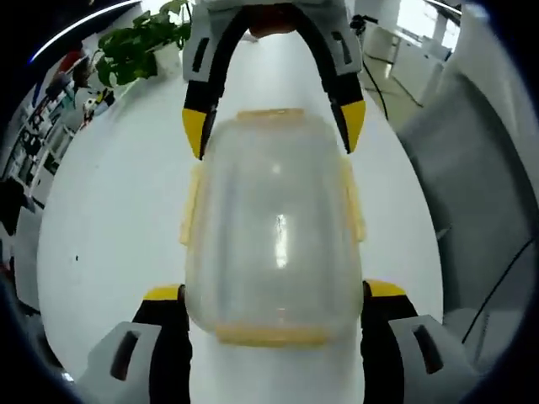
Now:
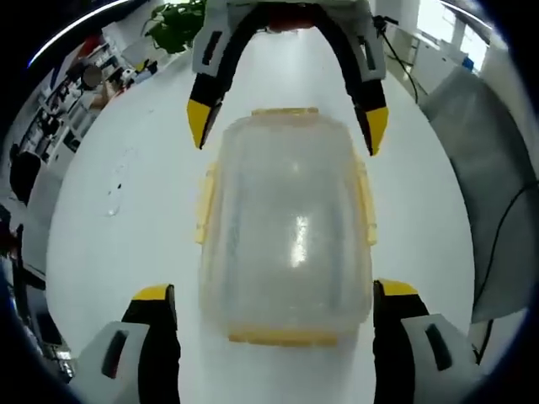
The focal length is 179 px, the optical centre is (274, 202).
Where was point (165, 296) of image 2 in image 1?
on the gripper
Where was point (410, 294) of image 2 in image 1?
on the gripper
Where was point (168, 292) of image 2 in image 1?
on the gripper
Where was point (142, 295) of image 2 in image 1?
on the gripper
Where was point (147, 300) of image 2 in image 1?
on the gripper
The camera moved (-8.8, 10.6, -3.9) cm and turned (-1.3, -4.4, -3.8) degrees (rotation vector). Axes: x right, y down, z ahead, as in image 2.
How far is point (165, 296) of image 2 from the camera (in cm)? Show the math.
Same point in image 1: it moves with the camera, so can't triangulate
Depth by eye ≈ 7.5 cm
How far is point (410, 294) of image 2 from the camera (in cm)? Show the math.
Same point in image 1: it moves with the camera, so can't triangulate
Depth by eye ≈ 6.7 cm
